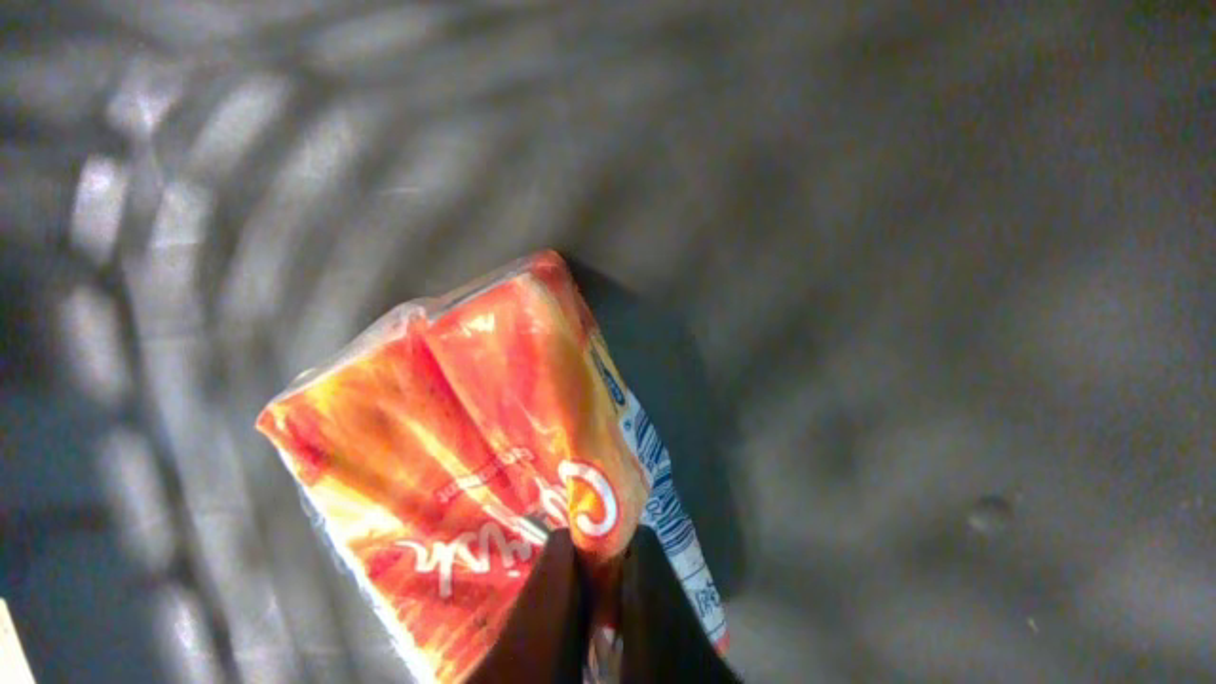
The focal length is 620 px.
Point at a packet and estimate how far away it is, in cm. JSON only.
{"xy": [466, 437], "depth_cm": 9.7}
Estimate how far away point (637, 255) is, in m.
0.103
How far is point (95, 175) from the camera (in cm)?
11.6
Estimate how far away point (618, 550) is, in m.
0.085
